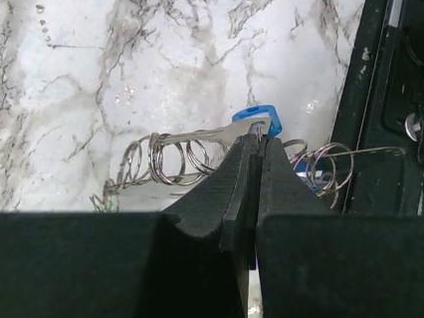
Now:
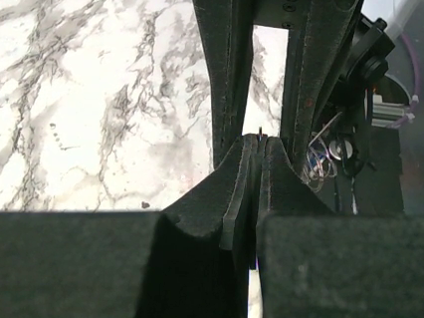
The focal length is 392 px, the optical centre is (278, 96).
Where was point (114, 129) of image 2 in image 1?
[125, 31]
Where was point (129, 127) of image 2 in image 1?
[146, 33]
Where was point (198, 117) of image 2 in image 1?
[241, 39]
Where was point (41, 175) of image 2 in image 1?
[16, 78]
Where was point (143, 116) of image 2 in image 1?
[167, 21]
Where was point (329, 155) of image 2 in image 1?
[404, 131]
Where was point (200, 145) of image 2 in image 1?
[238, 80]
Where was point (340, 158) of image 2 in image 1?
[417, 139]
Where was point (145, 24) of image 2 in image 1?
out of view
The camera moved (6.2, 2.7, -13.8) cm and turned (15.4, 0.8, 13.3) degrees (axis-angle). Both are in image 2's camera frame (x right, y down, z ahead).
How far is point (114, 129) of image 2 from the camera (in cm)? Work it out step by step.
Same point in image 1: (125, 31)
Lens distortion: small
With the camera's turn undone = (125, 31) rotated by (-15.4, -0.8, -13.3) degrees = (119, 174)
Parallax in y = 174 - 129 = 45 px
Pixels from centre = 174 - 96 = 78 px
Depth = (focal length * move down - pixels from centre * move ahead) / parallax = (392 * 2.7 - 78 * (-13.8)) / 45 = (1058.4 - (-1076.4)) / 45 = 2134.8 / 45 = 47.4 cm
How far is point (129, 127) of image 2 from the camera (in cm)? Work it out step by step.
Same point in image 1: (146, 33)
Lens distortion: small
With the camera's turn undone = (146, 33) rotated by (-15.4, -0.8, -13.3) degrees = (141, 171)
Parallax in y = 171 - 127 = 44 px
Pixels from centre = 171 - 96 = 75 px
Depth = (focal length * move down - pixels from centre * move ahead) / parallax = (392 * 2.7 - 75 * (-13.8)) / 44 = (1058.4 - (-1035)) / 44 = 2093.4 / 44 = 47.6 cm
